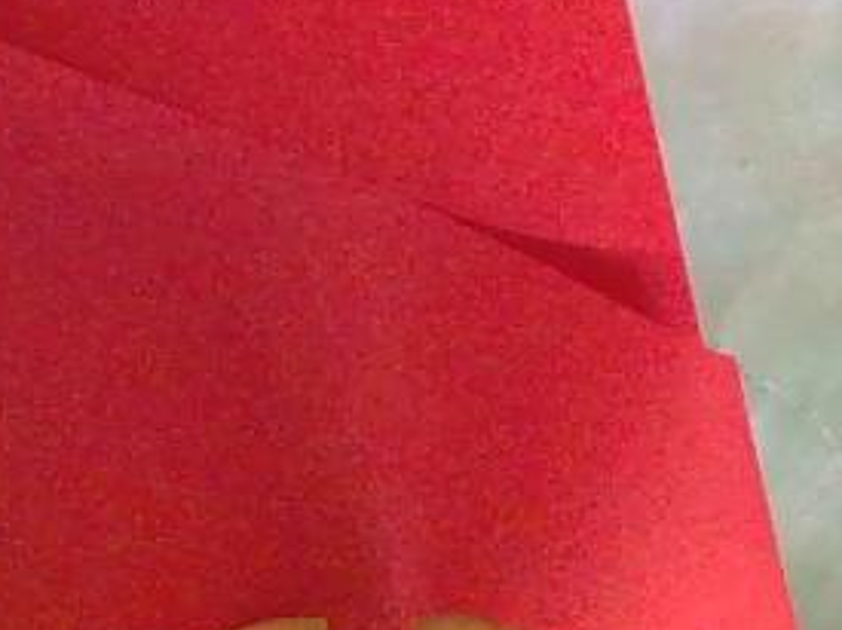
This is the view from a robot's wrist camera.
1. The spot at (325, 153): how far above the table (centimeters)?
0.0
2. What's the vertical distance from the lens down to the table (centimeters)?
6.6
